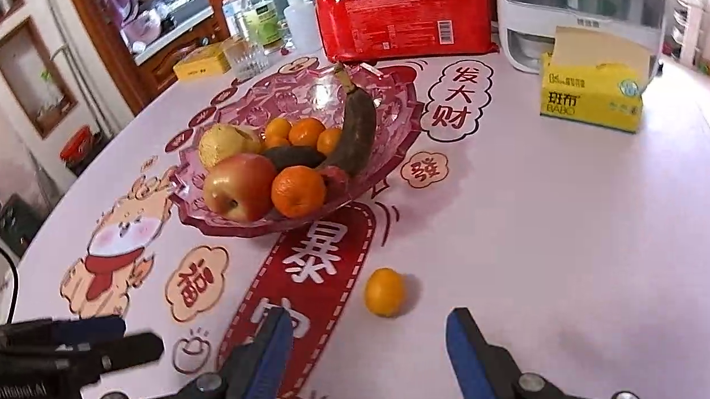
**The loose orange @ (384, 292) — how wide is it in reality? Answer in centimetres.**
3.0 cm

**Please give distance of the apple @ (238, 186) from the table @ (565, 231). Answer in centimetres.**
28.7 cm

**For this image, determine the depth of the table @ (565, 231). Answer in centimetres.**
27.7 cm

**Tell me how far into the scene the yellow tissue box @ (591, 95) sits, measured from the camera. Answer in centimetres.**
32.4 cm

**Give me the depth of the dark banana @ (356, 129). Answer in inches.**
13.2 in

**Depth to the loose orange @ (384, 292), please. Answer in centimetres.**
24.9 cm

